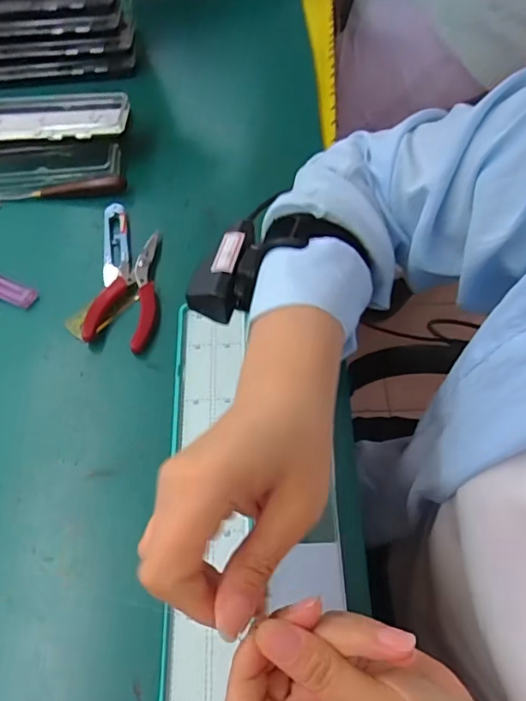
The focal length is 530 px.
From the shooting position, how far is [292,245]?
322 mm

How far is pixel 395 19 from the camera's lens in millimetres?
871

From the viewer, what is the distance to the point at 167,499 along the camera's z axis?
20.4 centimetres

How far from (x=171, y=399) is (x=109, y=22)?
16.78 inches

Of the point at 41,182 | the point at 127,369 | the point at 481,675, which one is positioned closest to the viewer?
the point at 481,675

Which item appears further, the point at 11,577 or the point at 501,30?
the point at 501,30

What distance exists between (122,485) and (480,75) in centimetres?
86.5

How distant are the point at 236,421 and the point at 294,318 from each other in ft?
0.259

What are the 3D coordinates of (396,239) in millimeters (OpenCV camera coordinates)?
(90, -73, 366)

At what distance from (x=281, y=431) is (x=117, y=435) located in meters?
0.201

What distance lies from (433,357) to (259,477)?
409mm

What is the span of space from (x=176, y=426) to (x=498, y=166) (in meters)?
0.261

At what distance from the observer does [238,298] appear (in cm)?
36.2

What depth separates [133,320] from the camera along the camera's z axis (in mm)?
445

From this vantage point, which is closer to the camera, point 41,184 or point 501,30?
point 41,184

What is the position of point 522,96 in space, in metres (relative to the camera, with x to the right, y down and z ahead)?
(0.134, -0.130, 0.289)

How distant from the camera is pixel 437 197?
314mm

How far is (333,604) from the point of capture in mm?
319

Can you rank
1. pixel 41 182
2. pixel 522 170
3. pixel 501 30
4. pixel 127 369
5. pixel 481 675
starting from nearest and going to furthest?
pixel 522 170, pixel 481 675, pixel 127 369, pixel 41 182, pixel 501 30

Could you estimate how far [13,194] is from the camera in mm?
525

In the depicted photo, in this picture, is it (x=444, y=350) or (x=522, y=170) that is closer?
(x=522, y=170)

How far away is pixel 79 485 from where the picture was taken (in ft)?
1.195

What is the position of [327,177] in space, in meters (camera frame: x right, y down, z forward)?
(0.041, -0.109, 0.350)
